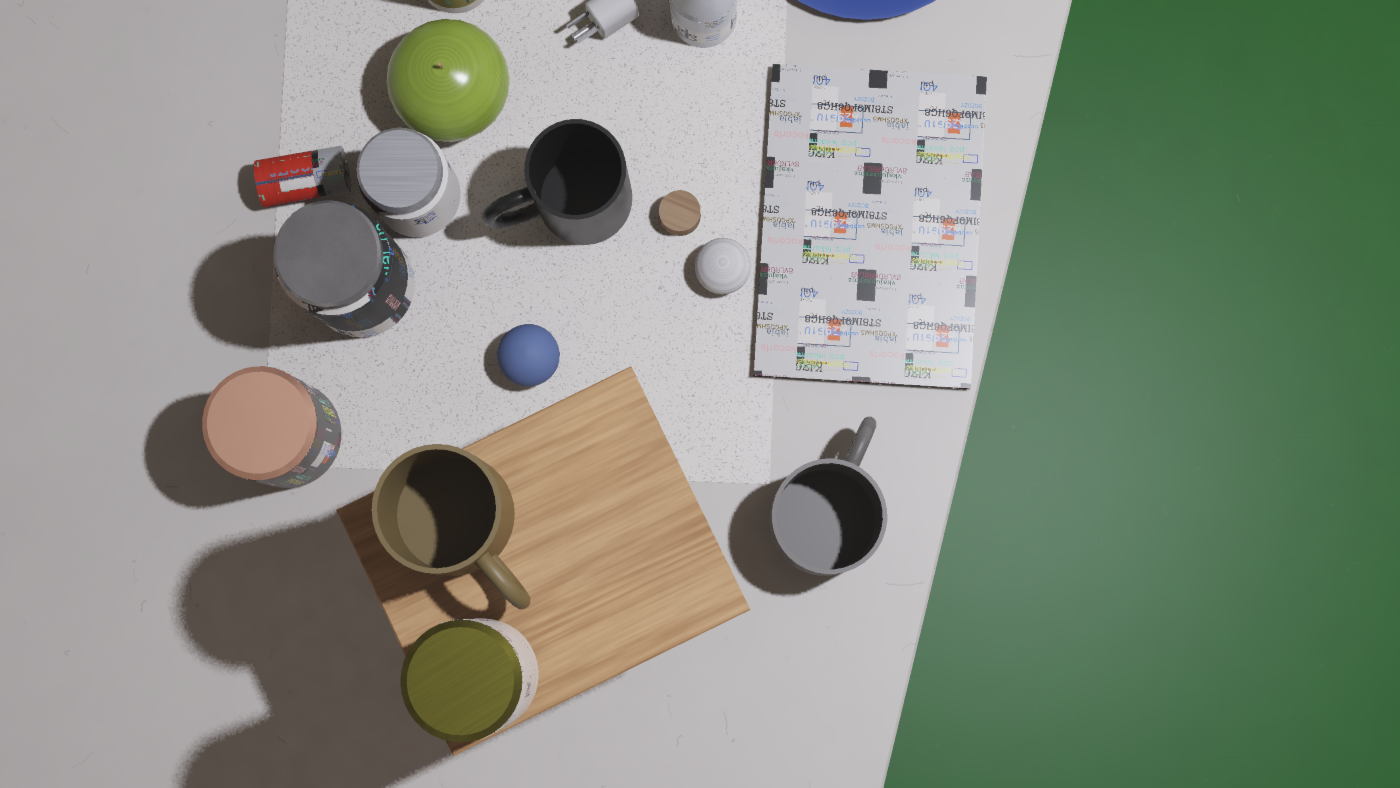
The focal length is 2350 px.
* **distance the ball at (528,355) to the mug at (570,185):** 0.13 m
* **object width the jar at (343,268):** 0.07 m
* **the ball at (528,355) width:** 0.04 m
